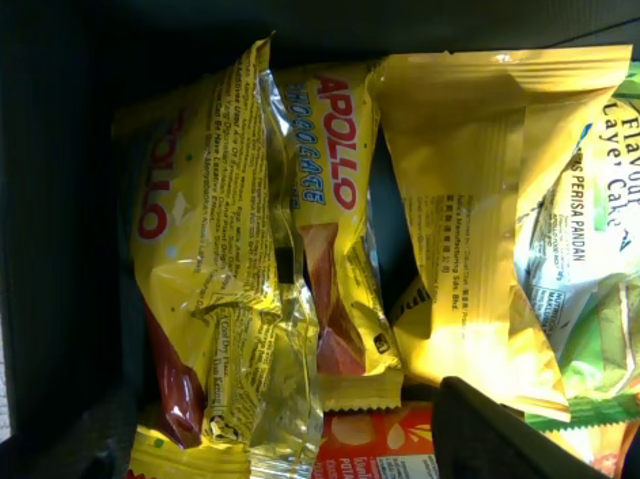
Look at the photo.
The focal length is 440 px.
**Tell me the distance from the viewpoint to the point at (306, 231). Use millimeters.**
112 mm, roughly.

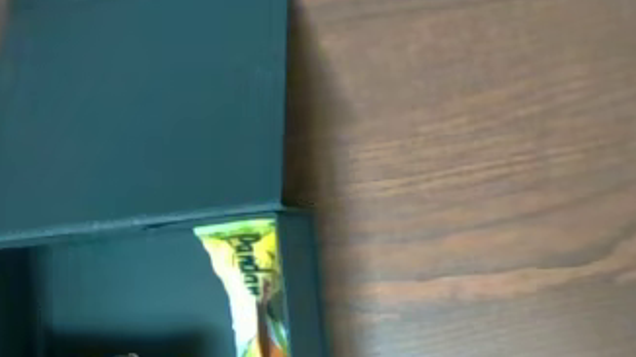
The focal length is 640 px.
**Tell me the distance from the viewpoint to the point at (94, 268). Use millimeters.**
445 mm, roughly.

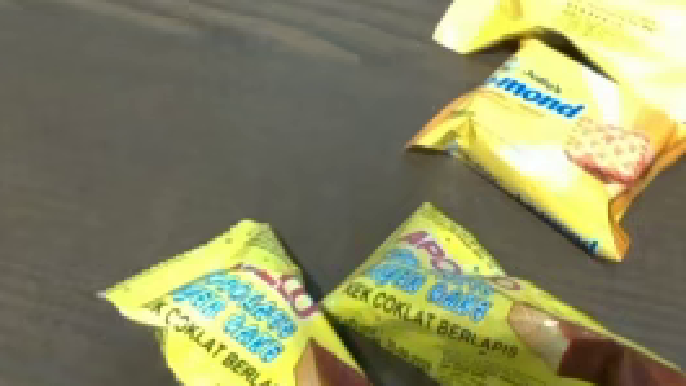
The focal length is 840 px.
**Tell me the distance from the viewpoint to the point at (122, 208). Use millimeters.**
263 mm, roughly.

